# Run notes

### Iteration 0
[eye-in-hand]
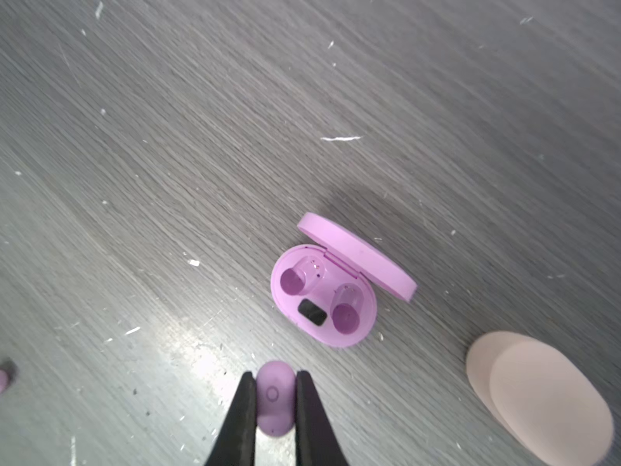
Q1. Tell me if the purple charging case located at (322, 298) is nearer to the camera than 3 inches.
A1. no

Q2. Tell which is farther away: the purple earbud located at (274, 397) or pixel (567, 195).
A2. pixel (567, 195)

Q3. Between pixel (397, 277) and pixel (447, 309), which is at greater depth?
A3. pixel (447, 309)


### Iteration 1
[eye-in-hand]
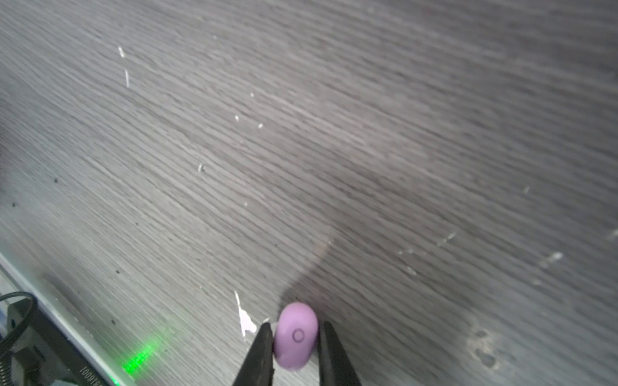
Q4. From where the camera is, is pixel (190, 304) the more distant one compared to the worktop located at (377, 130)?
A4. yes

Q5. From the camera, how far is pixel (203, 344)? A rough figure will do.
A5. 5 inches

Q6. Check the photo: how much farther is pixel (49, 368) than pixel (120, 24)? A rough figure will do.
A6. 2 inches

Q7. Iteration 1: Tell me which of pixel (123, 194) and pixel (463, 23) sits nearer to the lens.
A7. pixel (463, 23)

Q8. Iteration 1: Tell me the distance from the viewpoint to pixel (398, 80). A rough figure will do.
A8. 3 inches

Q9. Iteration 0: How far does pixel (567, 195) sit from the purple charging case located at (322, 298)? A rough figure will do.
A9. 6 inches

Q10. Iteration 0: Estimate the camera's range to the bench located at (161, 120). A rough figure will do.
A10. 6 inches

